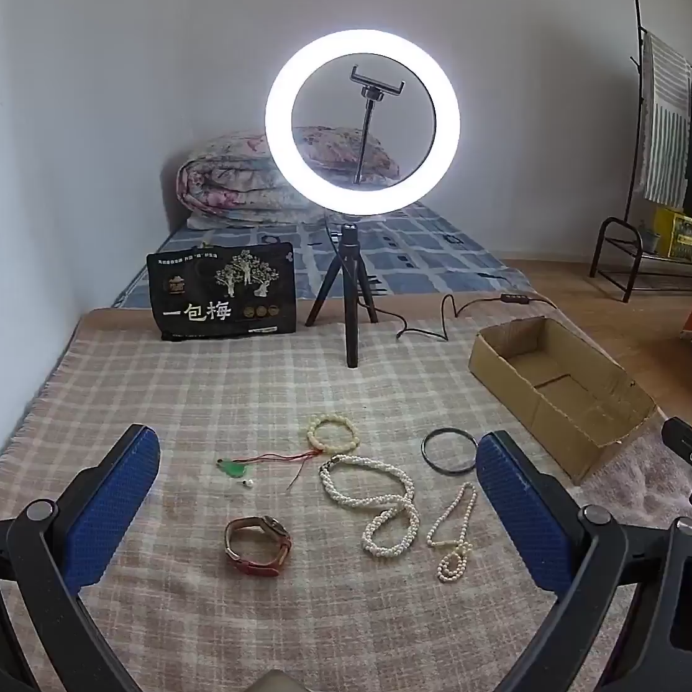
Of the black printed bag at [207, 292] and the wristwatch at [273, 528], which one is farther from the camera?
The black printed bag
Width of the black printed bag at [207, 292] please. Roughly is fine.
~14 cm
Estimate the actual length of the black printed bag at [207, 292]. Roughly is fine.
~23 cm
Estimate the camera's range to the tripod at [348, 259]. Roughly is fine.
~56 cm
